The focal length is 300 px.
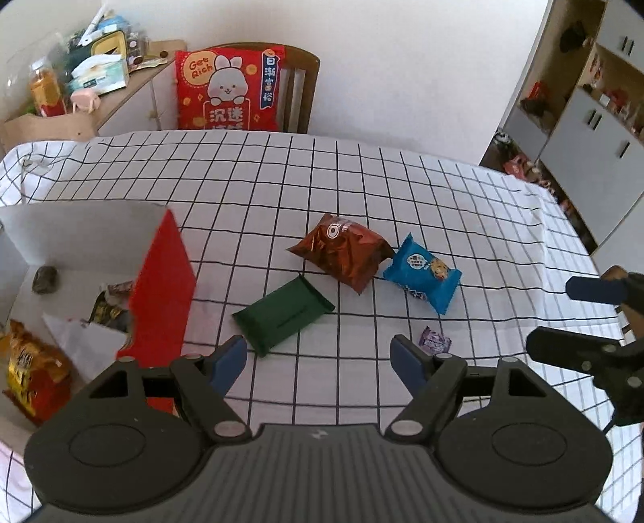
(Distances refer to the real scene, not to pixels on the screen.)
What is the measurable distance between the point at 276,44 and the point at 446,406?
3.542 feet

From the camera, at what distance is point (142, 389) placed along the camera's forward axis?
73mm

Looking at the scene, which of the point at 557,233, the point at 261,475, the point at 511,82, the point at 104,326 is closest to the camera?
the point at 261,475

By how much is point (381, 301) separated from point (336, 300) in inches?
1.93

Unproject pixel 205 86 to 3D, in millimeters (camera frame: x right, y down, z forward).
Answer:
(-360, -573, 775)

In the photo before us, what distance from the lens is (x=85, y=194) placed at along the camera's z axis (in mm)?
357

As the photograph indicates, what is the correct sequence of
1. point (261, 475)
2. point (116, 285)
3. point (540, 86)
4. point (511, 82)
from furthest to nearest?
1. point (540, 86)
2. point (511, 82)
3. point (116, 285)
4. point (261, 475)

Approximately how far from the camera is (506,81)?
86.5 cm

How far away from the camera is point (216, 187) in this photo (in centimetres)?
38.9

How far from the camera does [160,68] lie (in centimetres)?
64.5

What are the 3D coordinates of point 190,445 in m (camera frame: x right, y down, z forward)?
(-0.028, 0.038, 0.052)

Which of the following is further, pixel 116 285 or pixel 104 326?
pixel 116 285

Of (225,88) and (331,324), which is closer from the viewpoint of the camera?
(331,324)

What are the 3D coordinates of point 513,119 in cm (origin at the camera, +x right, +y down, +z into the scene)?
(188.6, -145.3, 222.1)

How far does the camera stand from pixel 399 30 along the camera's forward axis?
761 mm

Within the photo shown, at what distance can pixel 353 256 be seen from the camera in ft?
0.957

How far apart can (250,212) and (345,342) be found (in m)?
0.198

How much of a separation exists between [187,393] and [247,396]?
188 mm

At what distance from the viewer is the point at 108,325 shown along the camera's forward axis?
0.741 ft

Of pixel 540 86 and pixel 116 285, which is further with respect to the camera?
pixel 540 86

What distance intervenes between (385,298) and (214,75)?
0.869m

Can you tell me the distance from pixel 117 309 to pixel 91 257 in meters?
0.085

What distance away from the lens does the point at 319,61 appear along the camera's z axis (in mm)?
801
